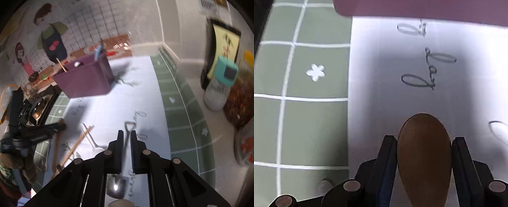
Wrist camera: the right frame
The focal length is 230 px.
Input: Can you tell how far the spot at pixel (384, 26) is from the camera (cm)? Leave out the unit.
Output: 19.0
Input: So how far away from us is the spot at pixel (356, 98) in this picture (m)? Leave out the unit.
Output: 0.162
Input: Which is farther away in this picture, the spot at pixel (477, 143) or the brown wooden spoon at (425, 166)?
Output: spot at pixel (477, 143)
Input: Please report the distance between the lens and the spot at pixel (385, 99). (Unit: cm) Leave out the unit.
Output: 16.2
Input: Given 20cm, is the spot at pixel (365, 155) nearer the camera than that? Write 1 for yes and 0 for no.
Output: 1
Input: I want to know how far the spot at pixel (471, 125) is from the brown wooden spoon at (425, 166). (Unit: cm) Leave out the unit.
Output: 5.7
